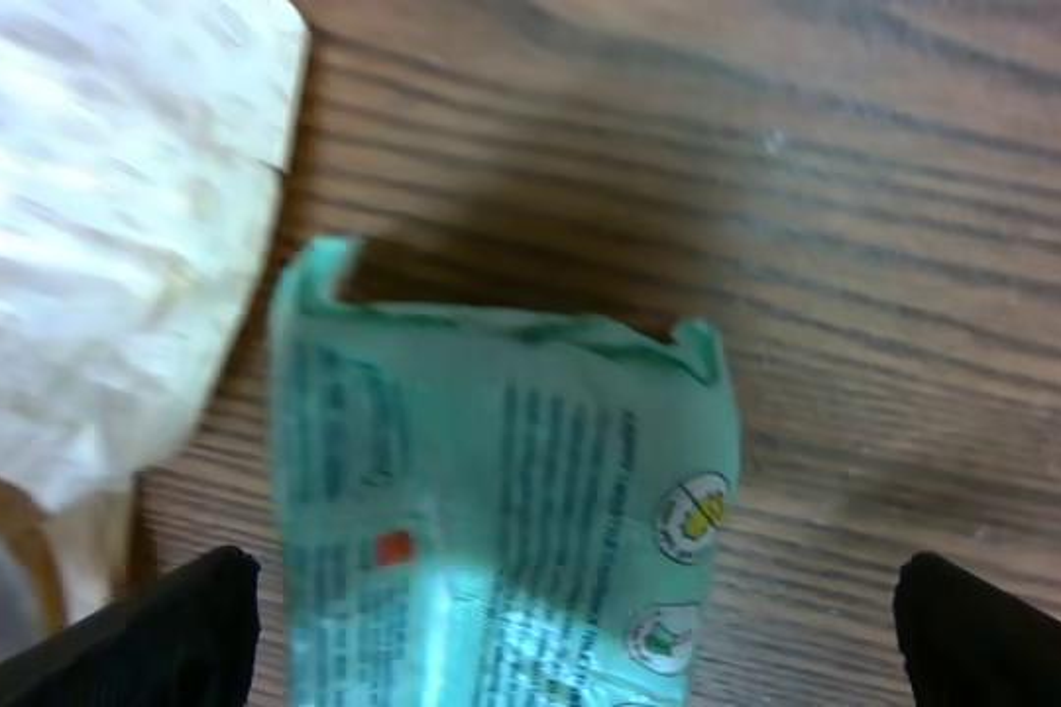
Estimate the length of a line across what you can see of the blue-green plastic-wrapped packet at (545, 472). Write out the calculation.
Real span ≈ 6.3 cm
Edges: (274, 472), (737, 472)
Span in the image = 737 - 274 = 463 px
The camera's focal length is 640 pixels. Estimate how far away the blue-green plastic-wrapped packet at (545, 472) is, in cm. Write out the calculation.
Distance = focal length * real span / span in the image = 640 * 6.3 / 463 = 8.7 cm
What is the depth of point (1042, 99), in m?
0.101
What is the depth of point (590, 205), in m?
0.109
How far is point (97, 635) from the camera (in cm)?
6.6
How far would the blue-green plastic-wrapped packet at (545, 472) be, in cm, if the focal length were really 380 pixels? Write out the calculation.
Distance = focal length * real span / span in the image = 380 * 6.3 / 463 = 5.2 cm
